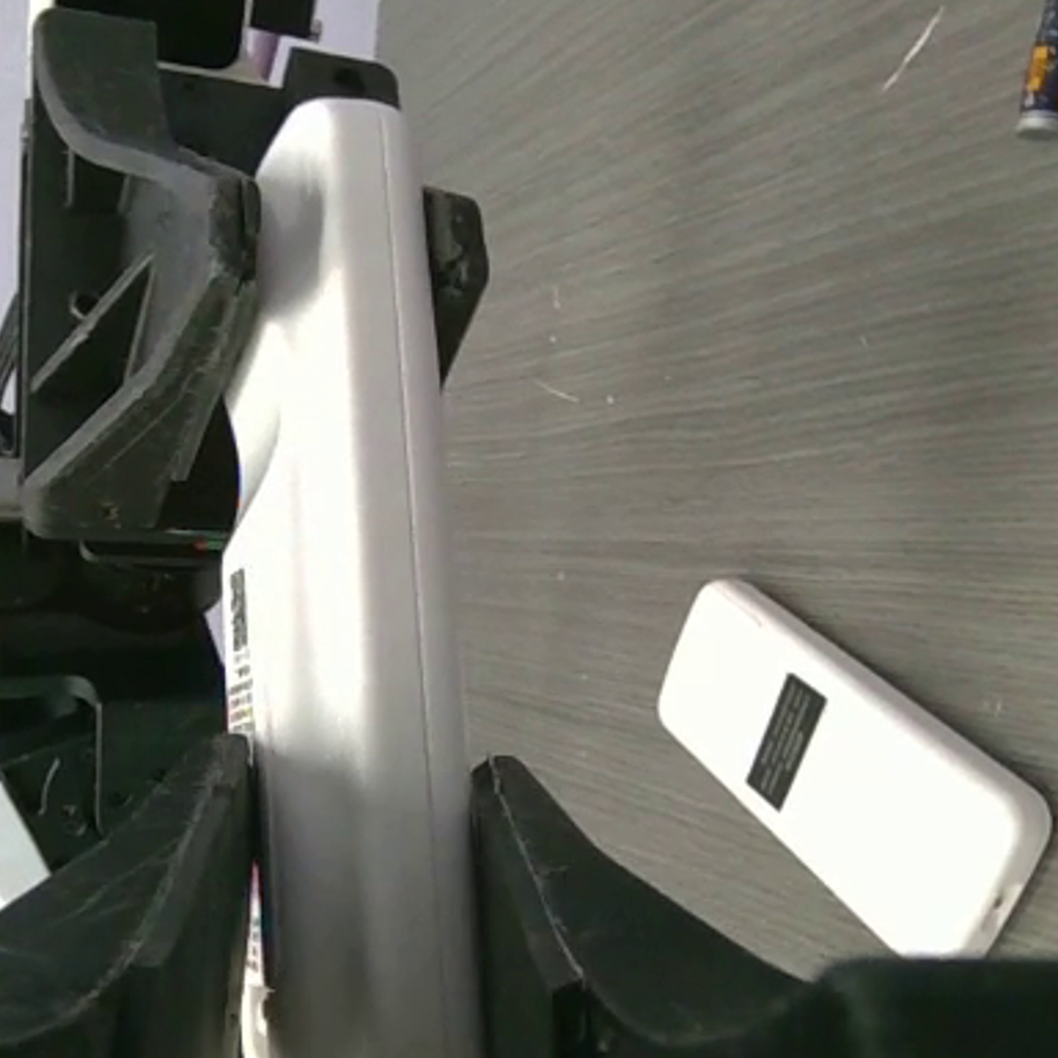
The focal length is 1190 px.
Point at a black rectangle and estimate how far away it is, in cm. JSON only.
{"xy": [801, 702], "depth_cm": 33.4}
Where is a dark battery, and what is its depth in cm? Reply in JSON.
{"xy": [1051, 75], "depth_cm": 28.3}
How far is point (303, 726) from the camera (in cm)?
13.1
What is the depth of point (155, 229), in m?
0.176
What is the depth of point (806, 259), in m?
0.366
